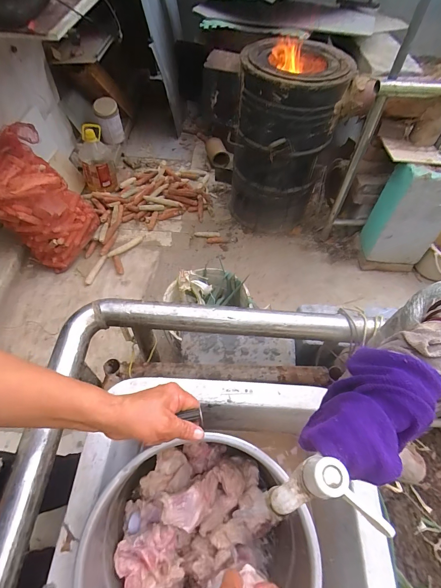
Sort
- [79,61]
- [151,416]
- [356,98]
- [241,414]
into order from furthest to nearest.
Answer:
[79,61] → [356,98] → [241,414] → [151,416]

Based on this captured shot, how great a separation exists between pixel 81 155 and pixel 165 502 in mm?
1876

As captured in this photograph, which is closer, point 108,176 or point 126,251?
point 126,251

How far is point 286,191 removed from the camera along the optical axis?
148.9 cm

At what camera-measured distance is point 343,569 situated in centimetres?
42.4

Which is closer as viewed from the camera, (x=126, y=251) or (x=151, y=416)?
(x=151, y=416)

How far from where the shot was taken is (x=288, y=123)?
1.24 m

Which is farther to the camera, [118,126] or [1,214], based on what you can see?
[118,126]

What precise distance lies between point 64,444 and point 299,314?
3.133ft

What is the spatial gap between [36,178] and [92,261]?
1.402 feet

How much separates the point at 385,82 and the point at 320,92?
21.7 centimetres

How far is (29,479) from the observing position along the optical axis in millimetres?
396

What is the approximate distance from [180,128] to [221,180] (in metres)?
0.68

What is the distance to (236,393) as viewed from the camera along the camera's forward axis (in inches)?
19.46

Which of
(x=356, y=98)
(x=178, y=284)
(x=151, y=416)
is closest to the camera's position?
(x=151, y=416)

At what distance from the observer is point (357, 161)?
1396 millimetres

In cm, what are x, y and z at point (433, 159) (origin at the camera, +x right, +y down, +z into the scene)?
(83.8, -52.8, 121.6)

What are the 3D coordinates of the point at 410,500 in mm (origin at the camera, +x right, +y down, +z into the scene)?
(609, 661, 990)

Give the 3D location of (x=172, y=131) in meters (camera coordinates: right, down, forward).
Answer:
(-0.362, -1.223, 2.326)

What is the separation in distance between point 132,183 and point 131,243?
502 millimetres

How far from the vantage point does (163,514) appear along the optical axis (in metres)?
0.43

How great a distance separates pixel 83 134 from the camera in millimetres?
1589

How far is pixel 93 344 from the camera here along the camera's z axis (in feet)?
4.23
